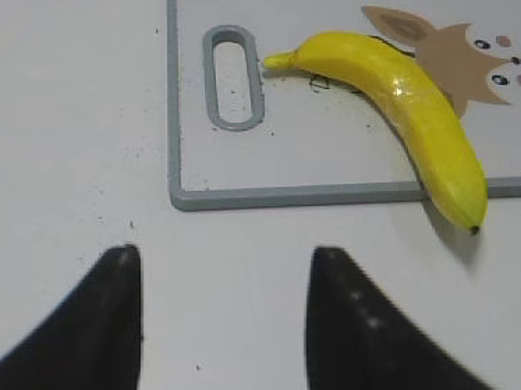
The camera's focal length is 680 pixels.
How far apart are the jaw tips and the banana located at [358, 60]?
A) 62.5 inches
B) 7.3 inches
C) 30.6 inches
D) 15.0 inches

D

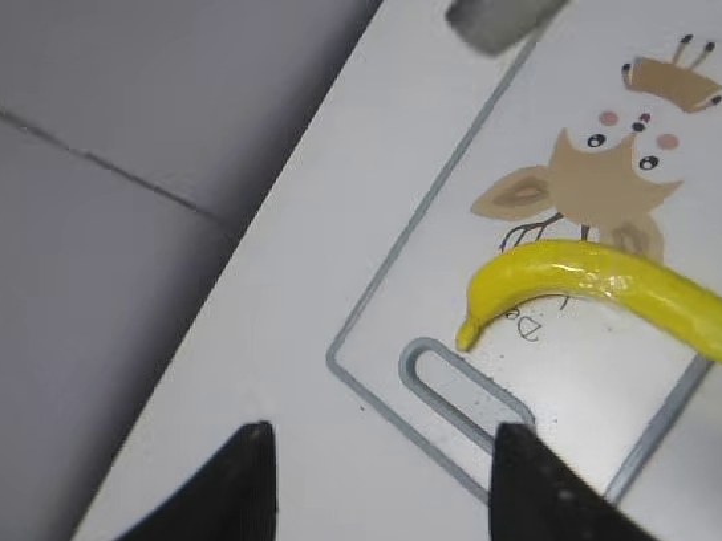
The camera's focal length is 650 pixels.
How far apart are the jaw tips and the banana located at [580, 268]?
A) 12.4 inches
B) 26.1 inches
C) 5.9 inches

A

